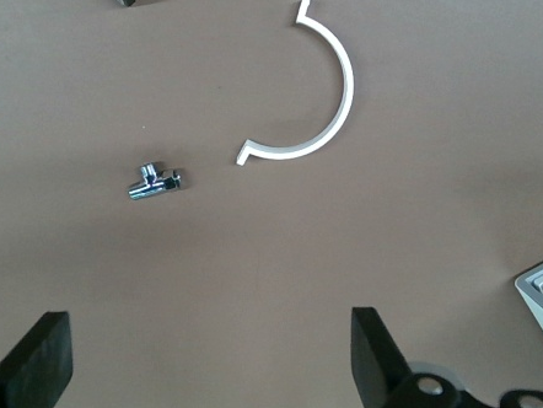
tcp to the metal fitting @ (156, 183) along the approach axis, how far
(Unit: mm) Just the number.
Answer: 380
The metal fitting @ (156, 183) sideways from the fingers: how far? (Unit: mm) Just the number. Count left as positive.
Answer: 90
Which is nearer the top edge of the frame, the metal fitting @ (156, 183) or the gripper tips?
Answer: the metal fitting @ (156, 183)
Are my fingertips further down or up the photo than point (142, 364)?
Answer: up
